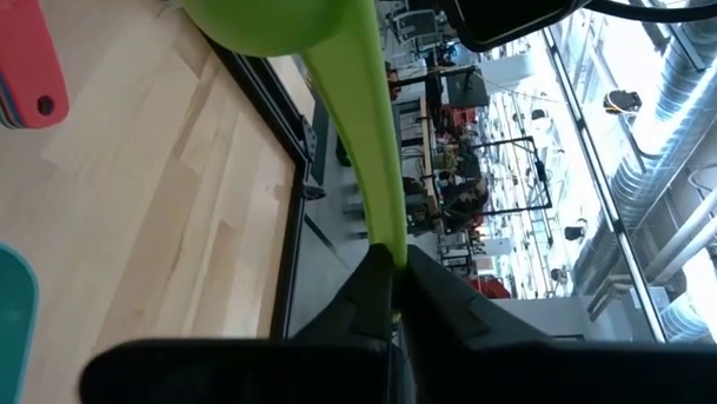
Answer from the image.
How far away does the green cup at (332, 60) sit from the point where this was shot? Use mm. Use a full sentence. From the viewpoint of this photo, the green cup at (332, 60) is 59 mm away.
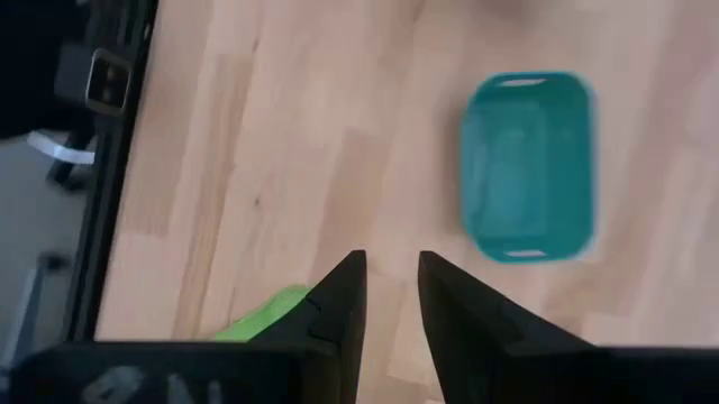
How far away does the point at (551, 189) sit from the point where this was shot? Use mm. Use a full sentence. From the viewpoint of this photo, the point at (551, 189) is 347 mm away.
